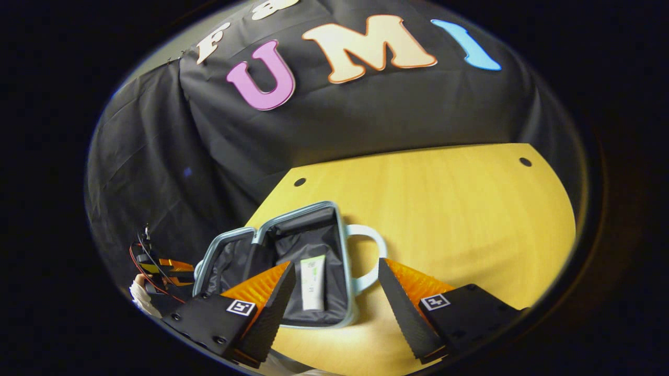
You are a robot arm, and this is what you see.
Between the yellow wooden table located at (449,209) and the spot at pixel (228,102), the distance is 0.961 metres.
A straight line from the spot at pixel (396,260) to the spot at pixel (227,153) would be 0.990 metres long.
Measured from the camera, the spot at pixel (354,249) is 0.345 metres away.
